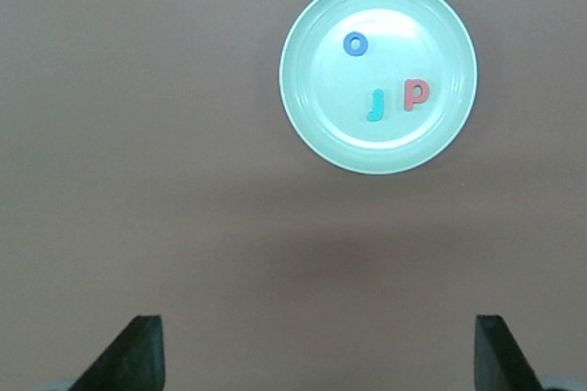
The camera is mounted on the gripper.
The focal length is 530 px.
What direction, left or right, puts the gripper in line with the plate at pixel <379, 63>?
right
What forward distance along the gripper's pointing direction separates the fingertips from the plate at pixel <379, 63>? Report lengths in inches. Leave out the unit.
15
